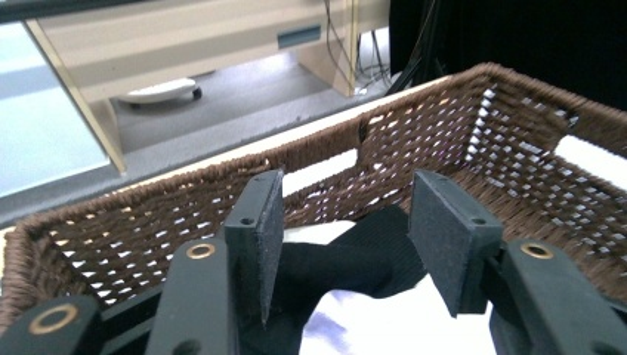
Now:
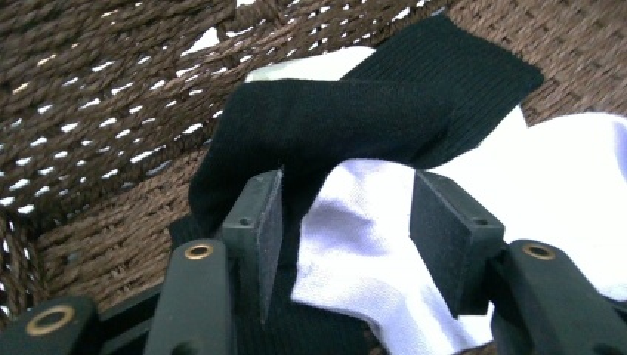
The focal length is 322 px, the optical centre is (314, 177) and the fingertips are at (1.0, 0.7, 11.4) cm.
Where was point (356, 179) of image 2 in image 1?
[338, 302]
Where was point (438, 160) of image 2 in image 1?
[388, 293]
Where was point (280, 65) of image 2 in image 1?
[297, 229]
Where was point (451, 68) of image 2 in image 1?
[397, 240]
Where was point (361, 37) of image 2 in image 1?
[348, 214]
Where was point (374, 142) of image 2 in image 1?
[348, 280]
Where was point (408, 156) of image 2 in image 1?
[369, 290]
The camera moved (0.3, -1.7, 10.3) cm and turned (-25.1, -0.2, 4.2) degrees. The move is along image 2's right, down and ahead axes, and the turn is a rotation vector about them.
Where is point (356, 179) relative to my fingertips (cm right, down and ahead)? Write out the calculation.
Same point in image 1: (338, 302)
Lens distortion: small, but the shift is too small to rely on once the turn is undone
Depth ≈ 12.6 cm
Right of the camera = (x - centre x) * depth / focal length = (356 - 314) * 12.6 / 322 = 1.6 cm
Down from the camera = (y - centre y) * depth / focal length = (179 - 177) * 12.6 / 322 = 0.1 cm
Offset = (right, down, depth) - fingertips = (1.6, 0.1, 12.6) - (1.0, 0.7, 11.4) = (0.6, -0.6, 1.2) cm
Is that point where the fingertips would close? maybe
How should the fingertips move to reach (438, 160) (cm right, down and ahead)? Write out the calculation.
Same point in image 1: (388, 293)
Lens distortion: small
Corrected for the turn = (388, 293) rotated by (25.1, 0.2, -4.2) degrees = (388, 142)
Disparity in x = 388 - 438 = -50 px
Pixels from centre = 388 - 314 = 74 px
Depth = (focal length * move right - pixels from centre * move ahead) / disparity = (322 * 0.3 - 74 * 10.3) / (-50) = (96.6 - 762.2) / (-50) = -665.6 / (-50) = 13.3 cm
Right of the camera = (x - centre x) * depth / focal length = (438 - 314) * 13.3 / 322 = 5.1 cm
Down from the camera = (y - centre y) * depth / focal length = (160 - 177) * 13.3 / 322 = -0.7 cm
Offset = (right, down, depth) - fingertips = (5.1, -0.7, 13.3) - (1.0, 0.7, 11.4) = (4.1, -1.4, 1.9) cm
Is that point where the fingertips would close? no
